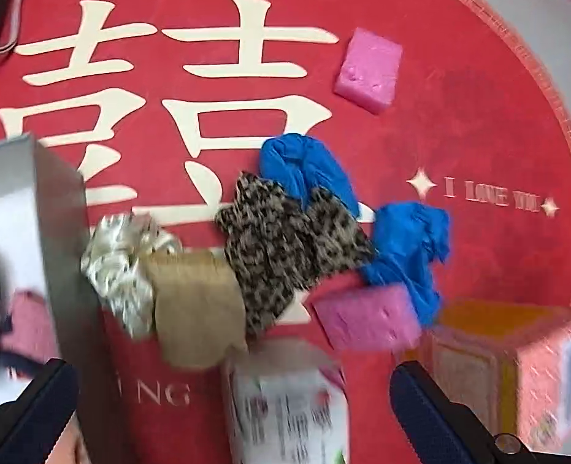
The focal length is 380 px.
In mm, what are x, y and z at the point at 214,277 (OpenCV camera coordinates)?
(-46, 30, 242)

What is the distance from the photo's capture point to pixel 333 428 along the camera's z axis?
7.39 inches

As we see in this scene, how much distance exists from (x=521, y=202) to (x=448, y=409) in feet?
1.14

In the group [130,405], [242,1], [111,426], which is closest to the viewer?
[111,426]

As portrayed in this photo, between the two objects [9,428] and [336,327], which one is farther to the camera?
[336,327]

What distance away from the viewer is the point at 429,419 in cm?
8.5

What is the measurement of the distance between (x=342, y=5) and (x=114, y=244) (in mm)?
302

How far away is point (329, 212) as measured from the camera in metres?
0.23

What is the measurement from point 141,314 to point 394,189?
0.22 meters

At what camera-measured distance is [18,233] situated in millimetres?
237

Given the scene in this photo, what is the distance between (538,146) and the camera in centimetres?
36.6

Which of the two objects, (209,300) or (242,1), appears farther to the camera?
(242,1)

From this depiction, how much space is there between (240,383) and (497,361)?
139 mm

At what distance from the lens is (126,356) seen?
25.1 centimetres

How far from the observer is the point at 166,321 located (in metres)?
0.21

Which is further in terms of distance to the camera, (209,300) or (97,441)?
(209,300)

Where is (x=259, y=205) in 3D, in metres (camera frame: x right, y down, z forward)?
(-0.016, -0.017, 0.236)

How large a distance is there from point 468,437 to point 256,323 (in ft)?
0.66

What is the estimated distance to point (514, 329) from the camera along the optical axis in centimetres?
19.0

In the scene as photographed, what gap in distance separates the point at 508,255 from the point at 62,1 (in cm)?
49.5

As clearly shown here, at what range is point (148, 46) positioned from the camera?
27.5 centimetres

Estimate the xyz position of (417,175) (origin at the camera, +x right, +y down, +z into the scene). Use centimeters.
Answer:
(11.8, -5.0, 31.8)

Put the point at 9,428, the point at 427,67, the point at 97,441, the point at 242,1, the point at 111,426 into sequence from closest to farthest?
the point at 9,428 < the point at 97,441 < the point at 111,426 < the point at 242,1 < the point at 427,67
